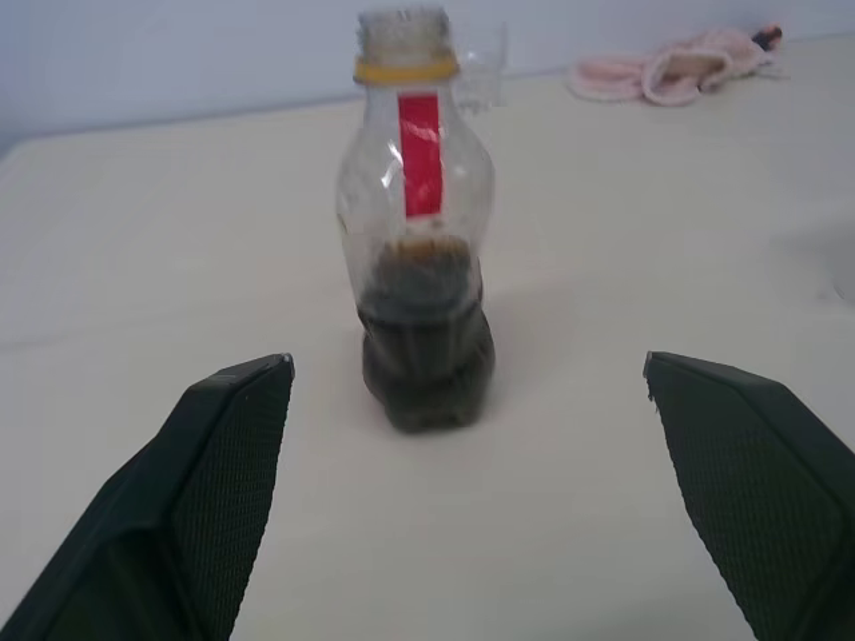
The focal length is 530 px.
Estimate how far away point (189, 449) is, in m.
0.065
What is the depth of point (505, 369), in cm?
25.6
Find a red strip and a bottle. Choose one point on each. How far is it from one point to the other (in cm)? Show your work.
Red strip: at (417, 110), depth ~ 17.7 cm
Bottle: at (414, 203), depth ~ 19.1 cm
Difference in the image plane ~ 2.8 cm
Depth difference = 19.1 - 17.7 = 1.4 cm
Total distance = sqrt(difference in the image plane**2 + depth difference**2) = sqrt(2.8**2 + 1.4**2) = 3.1 cm
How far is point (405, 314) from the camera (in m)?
0.200
